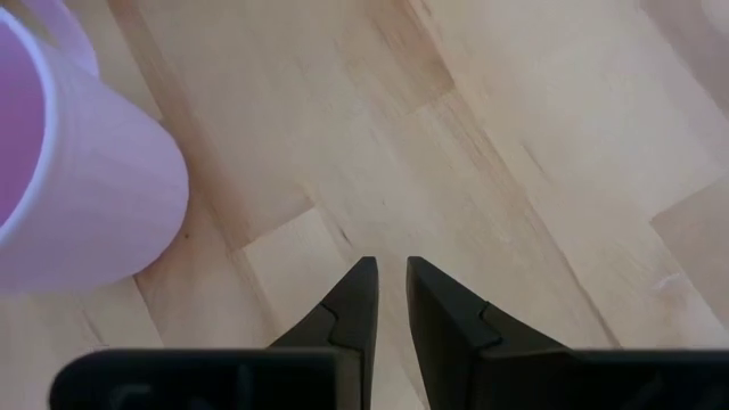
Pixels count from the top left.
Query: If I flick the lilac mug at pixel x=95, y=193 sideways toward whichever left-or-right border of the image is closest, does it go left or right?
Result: left
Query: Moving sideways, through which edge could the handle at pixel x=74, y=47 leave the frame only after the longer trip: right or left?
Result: right
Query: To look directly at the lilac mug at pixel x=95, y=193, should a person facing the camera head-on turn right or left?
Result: right
